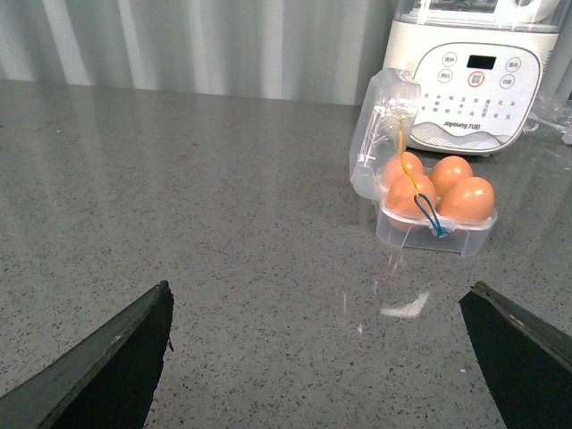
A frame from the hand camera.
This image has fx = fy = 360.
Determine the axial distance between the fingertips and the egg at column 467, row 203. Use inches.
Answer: Around 7.5in
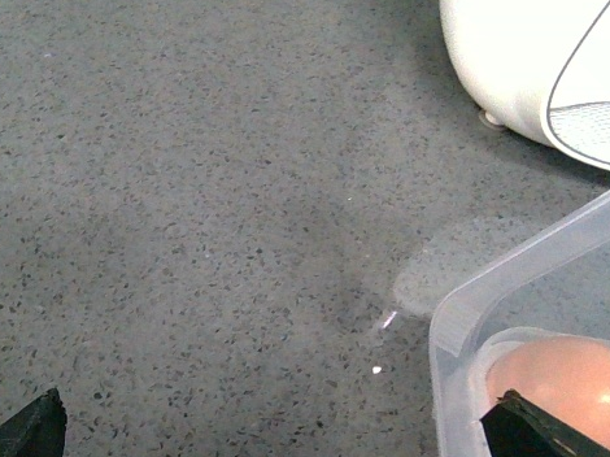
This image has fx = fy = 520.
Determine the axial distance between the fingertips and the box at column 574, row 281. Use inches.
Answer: Around 5.7in
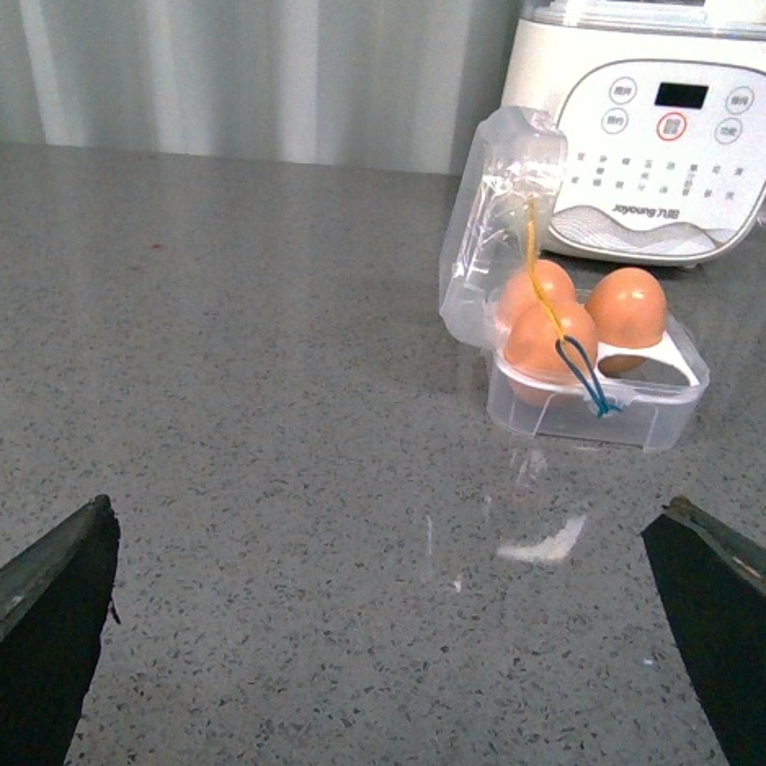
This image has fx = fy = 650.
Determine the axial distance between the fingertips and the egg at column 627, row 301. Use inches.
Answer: Around 9.4in
